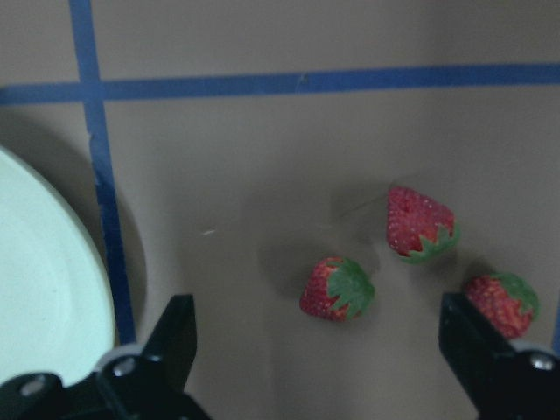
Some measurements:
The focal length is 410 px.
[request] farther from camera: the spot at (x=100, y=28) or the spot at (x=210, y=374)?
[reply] spot at (x=210, y=374)
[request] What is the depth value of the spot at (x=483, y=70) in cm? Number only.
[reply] 18.5
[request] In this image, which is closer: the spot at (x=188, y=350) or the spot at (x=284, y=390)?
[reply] spot at (x=188, y=350)
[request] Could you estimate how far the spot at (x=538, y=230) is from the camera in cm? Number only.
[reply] 20.5
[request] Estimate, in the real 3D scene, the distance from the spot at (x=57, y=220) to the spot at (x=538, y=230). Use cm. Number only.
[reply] 23.2
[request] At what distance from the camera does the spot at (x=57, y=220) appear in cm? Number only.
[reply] 18.6
